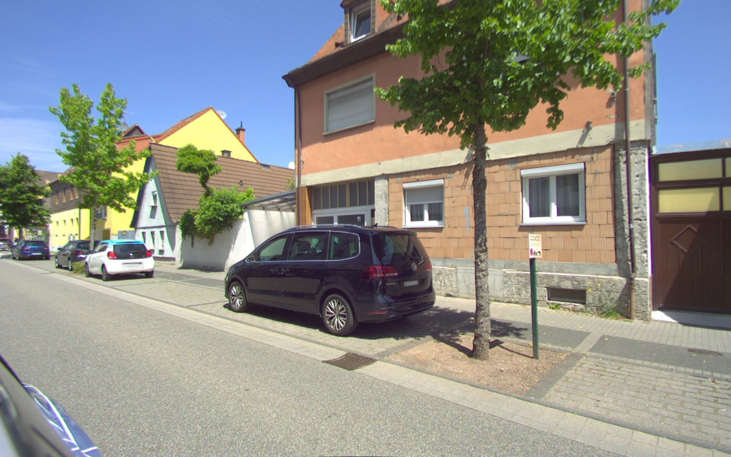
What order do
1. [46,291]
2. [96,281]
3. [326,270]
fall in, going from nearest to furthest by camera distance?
1. [326,270]
2. [46,291]
3. [96,281]

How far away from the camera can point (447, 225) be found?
9.54 metres

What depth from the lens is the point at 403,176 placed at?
411 inches

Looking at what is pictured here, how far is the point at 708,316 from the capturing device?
23.1ft

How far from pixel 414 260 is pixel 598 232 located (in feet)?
13.5

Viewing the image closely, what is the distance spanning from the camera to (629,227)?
718cm

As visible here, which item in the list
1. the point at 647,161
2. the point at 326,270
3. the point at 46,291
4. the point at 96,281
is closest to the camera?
the point at 326,270

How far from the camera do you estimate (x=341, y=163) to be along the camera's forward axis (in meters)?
11.9

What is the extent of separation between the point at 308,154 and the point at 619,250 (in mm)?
9254

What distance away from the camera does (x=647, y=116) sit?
705 cm

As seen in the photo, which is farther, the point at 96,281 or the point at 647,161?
the point at 96,281

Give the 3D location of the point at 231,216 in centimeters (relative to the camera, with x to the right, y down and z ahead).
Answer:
(-532, -44, 1576)

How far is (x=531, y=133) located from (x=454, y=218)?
253 cm

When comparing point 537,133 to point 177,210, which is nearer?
point 537,133

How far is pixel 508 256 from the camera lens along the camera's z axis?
8.57m

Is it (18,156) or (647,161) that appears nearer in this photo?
(647,161)

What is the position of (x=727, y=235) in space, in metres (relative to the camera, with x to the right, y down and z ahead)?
(6.77, 0.15, 7.01)

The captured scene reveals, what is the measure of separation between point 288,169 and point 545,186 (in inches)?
967

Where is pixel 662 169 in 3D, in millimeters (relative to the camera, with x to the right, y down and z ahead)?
(6036, -1115, 7580)

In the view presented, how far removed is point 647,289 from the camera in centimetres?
688

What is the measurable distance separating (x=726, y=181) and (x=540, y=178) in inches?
122

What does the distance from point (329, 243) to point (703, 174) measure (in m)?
7.19

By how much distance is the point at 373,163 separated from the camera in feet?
36.4
